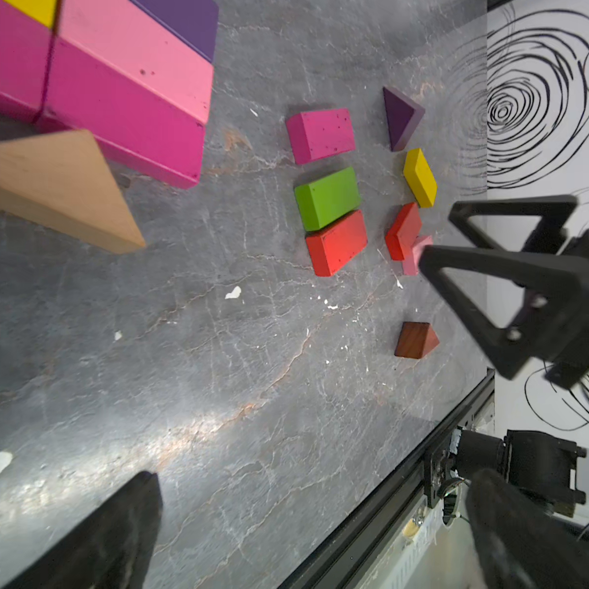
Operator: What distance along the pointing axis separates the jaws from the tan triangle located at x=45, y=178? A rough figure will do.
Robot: It's 4 cm.
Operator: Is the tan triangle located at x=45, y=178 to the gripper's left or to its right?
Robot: It's left for the tan triangle located at x=45, y=178.
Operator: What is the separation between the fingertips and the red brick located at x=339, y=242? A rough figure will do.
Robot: Estimated at 18 cm.
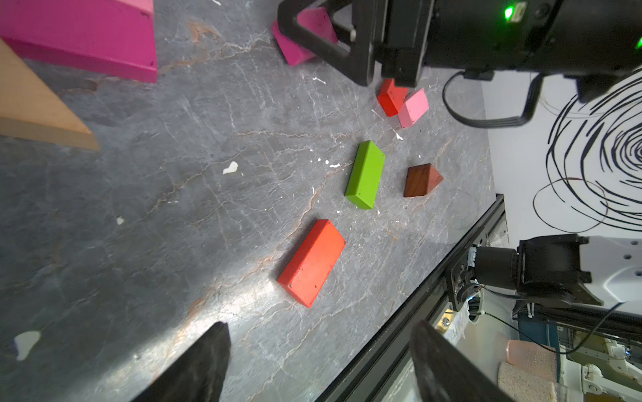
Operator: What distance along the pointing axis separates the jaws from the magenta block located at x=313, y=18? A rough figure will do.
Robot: It's 17 cm.
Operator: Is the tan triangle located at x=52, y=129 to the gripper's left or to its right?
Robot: It's left for the tan triangle located at x=52, y=129.
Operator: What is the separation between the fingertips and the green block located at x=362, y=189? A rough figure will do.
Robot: Estimated at 14 cm.
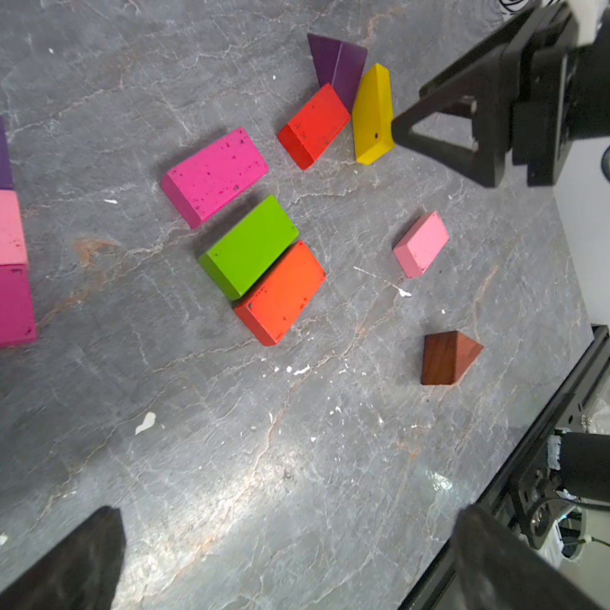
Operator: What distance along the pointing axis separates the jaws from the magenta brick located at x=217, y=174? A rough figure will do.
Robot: It's 15 cm.
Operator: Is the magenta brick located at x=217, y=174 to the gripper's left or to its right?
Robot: It's left for the magenta brick located at x=217, y=174.
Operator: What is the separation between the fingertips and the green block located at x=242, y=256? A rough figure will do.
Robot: Estimated at 14 cm.
